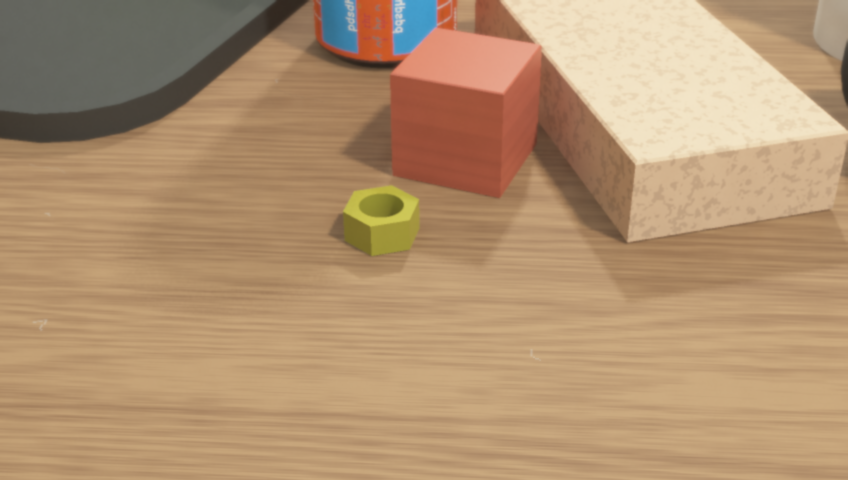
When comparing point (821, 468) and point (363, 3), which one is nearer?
point (821, 468)

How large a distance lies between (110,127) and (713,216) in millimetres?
194

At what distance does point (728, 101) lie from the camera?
353 mm

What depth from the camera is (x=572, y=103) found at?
0.364 m

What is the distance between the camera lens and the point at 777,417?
27.9 cm

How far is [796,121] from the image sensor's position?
342mm

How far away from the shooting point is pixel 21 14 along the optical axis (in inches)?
18.43

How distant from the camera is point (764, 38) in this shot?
1.485 feet

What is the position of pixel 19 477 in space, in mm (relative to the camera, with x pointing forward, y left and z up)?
(265, 90, -53)

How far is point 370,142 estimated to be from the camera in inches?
15.30

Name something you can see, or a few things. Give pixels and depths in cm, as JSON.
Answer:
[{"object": "block", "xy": [465, 111], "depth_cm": 34.8}]

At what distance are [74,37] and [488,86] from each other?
7.36 inches

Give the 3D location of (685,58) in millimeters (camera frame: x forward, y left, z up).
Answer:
(377, -82, 57)

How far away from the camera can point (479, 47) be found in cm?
36.5

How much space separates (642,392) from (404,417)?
0.058 metres

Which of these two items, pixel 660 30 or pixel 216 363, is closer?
pixel 216 363

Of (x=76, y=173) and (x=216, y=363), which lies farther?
(x=76, y=173)

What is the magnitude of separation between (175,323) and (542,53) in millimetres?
150
